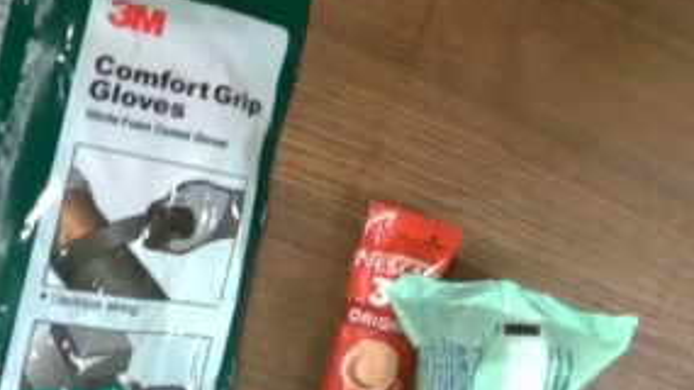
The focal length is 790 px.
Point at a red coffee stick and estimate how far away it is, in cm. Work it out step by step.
Pixel: (407, 240)
Edge pixels: (329, 364), (408, 389)
Span in pixels = sqrt((408 - 329)^2 + (389 - 364)^2) = 83 px
Real span: about 2.5 cm
Distance from the camera = focal length * real span / span in pixels = 790 * 2.5 / 83 = 23.8 cm
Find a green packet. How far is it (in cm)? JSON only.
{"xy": [35, 42], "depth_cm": 21.2}
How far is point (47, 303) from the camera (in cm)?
20.8
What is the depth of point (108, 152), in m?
0.216
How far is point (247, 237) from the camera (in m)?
0.235
